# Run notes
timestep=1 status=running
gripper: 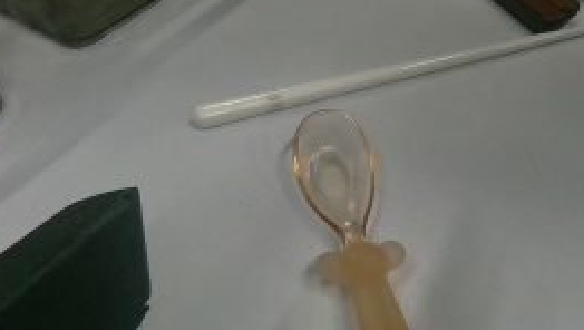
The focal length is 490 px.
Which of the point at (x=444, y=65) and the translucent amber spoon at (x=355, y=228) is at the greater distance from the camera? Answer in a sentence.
Out of the point at (x=444, y=65) and the translucent amber spoon at (x=355, y=228), the one further from the camera is the point at (x=444, y=65).
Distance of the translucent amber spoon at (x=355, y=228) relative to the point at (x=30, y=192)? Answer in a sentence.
The vector from the point at (x=30, y=192) to the translucent amber spoon at (x=355, y=228) has a length of 10.8 centimeters.
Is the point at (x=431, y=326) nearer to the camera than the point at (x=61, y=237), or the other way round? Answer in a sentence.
Depth-wise, of the point at (x=61, y=237) and the point at (x=431, y=326), the nearer is the point at (x=61, y=237).
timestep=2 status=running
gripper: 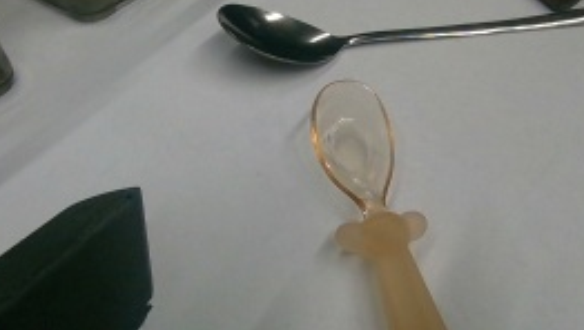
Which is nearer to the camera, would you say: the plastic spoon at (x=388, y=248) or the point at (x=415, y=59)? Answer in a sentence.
Of the plastic spoon at (x=388, y=248) and the point at (x=415, y=59), the one in front from the camera's view is the plastic spoon at (x=388, y=248).
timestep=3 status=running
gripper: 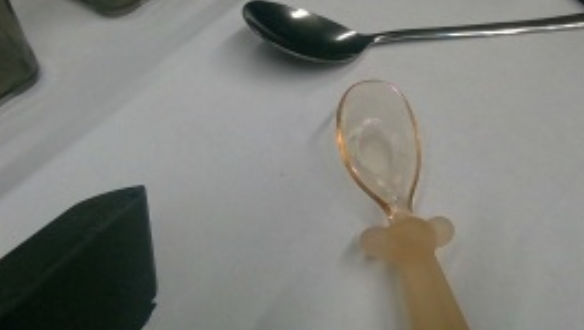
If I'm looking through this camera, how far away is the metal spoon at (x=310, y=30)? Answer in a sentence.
Relative to the camera, the metal spoon at (x=310, y=30) sits at a depth of 19.1 centimeters.
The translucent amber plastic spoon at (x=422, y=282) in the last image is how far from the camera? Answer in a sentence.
The translucent amber plastic spoon at (x=422, y=282) in the last image appears at a camera distance of 12.7 centimeters.
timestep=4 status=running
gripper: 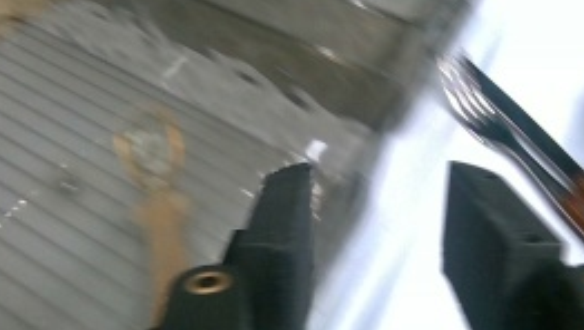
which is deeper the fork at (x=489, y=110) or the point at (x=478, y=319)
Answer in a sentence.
Out of the fork at (x=489, y=110) and the point at (x=478, y=319), the one further from the camera is the fork at (x=489, y=110).
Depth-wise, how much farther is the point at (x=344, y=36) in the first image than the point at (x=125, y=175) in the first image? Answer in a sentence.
The point at (x=344, y=36) in the first image is more remote from the camera than the point at (x=125, y=175) in the first image by 5.7 centimeters.
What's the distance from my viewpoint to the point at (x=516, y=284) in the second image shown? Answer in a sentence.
From where the picture was taken, the point at (x=516, y=284) in the second image shown is about 14.1 centimeters away.
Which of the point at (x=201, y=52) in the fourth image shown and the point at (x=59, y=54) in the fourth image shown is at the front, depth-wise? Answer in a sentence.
In the comparison between the point at (x=201, y=52) in the fourth image shown and the point at (x=59, y=54) in the fourth image shown, the closer to the camera is the point at (x=201, y=52) in the fourth image shown.
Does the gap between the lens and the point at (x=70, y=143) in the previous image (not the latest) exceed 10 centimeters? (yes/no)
Yes.
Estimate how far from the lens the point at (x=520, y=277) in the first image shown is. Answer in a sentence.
The point at (x=520, y=277) in the first image shown is at a depth of 15.2 centimeters.
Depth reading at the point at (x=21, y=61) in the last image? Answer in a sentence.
The depth of the point at (x=21, y=61) in the last image is 29.2 centimeters.
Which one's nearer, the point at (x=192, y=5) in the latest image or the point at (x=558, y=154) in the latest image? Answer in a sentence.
From the camera's viewpoint, the closer of the point at (x=192, y=5) in the latest image and the point at (x=558, y=154) in the latest image is the point at (x=192, y=5) in the latest image.
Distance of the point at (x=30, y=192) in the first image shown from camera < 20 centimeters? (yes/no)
Yes.
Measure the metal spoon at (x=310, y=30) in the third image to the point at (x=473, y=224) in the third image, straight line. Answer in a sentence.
The segment joining the metal spoon at (x=310, y=30) in the third image and the point at (x=473, y=224) in the third image has a length of 9.7 centimeters.
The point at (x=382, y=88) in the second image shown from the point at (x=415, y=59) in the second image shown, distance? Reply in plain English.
Straight-line distance, the point at (x=382, y=88) in the second image shown to the point at (x=415, y=59) in the second image shown: 2.6 centimeters.
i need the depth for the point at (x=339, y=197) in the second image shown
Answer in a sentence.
Looking through the camera, the point at (x=339, y=197) in the second image shown is about 16.0 centimeters away.
